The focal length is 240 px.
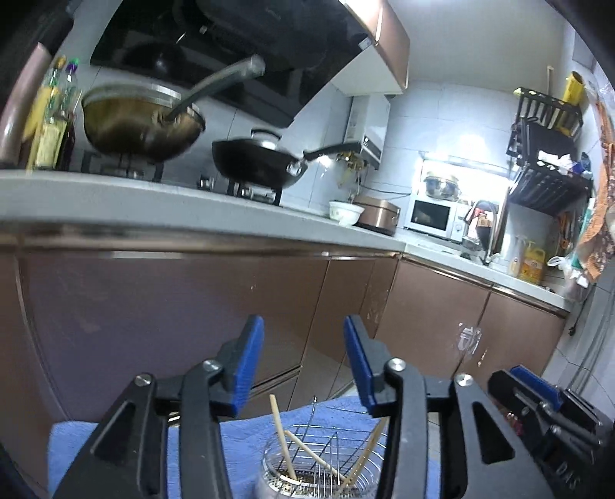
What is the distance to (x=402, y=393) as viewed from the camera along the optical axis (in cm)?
6.4

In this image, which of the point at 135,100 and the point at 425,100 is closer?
the point at 135,100

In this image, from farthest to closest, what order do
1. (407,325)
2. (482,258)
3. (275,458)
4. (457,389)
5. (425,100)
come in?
1. (425,100)
2. (482,258)
3. (407,325)
4. (275,458)
5. (457,389)

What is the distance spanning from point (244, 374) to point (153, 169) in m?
0.566

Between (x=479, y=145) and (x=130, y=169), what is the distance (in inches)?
73.53

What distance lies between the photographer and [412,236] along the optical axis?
147.3 cm

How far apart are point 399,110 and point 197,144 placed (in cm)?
156.7

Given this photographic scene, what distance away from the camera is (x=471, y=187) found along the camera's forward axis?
49.23 inches

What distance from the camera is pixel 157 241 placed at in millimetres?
238

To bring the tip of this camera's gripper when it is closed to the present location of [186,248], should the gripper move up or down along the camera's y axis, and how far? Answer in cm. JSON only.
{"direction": "up", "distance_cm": 4.7}

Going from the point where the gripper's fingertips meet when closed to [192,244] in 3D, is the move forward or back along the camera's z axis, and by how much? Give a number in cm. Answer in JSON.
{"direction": "forward", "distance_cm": 14.6}

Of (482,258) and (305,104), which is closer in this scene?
(305,104)

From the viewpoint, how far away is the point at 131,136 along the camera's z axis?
0.316 meters

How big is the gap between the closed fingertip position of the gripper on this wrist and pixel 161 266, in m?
0.213

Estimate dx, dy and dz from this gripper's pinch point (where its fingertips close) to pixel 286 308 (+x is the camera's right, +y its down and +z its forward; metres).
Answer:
(-0.036, 0.068, 0.340)

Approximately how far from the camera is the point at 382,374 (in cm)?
7.6

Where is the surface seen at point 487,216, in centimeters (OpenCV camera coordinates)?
(112.3, -25.4, 110.5)

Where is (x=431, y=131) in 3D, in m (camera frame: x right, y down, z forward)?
(0.933, -0.929, 1.366)

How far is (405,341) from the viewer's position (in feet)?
3.190

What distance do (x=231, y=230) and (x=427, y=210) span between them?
143.9 cm

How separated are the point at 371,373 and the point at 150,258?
0.868ft

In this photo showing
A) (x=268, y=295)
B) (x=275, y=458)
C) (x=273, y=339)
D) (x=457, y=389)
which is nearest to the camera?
(x=457, y=389)

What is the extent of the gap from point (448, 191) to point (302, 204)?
0.959 metres

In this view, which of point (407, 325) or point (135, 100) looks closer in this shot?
point (135, 100)

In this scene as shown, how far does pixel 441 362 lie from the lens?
854 mm

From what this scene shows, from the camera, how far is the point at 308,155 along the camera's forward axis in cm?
60.0

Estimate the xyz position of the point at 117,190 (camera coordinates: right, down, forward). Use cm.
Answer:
(-19.3, -6.9, 17.9)
